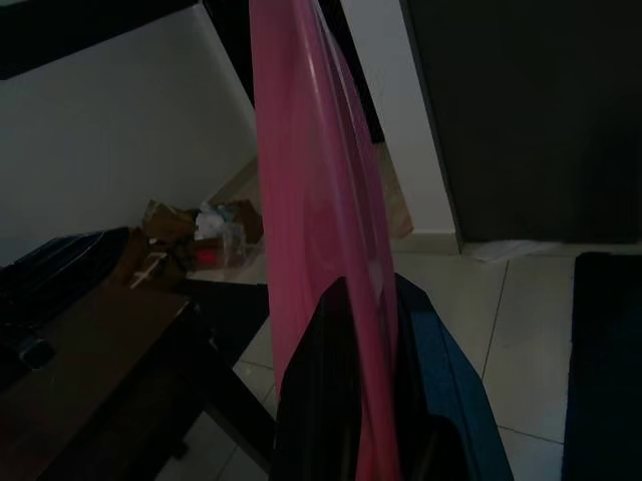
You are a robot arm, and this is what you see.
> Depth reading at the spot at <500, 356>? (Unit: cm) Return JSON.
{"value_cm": 93.0}
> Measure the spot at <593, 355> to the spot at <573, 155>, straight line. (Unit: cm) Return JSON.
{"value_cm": 44.5}
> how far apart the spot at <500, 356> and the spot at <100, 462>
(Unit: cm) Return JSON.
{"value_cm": 83.1}
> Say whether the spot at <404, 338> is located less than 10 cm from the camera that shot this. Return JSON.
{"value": true}
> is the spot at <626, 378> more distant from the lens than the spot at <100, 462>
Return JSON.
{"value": true}
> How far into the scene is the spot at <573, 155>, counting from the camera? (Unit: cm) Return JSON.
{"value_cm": 94.9}
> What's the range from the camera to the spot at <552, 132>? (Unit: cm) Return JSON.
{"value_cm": 93.9}
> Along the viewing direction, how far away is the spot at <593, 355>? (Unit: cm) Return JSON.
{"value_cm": 85.5}
